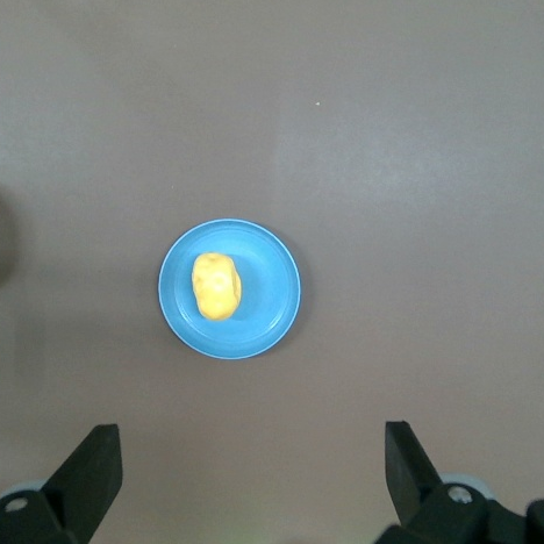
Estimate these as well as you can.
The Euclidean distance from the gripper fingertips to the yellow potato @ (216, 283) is 43.3 cm.
